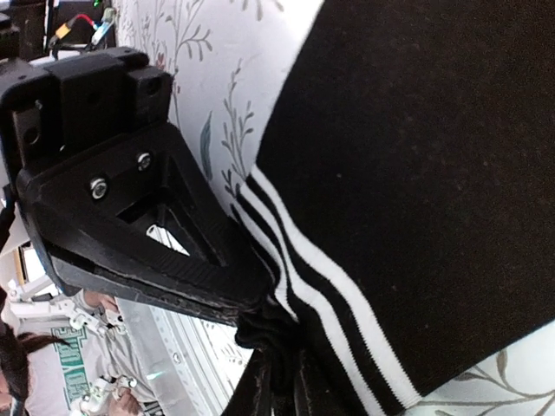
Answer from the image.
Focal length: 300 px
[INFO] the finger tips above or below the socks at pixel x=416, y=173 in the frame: below
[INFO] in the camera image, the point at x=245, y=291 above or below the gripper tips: above
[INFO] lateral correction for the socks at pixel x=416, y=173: right
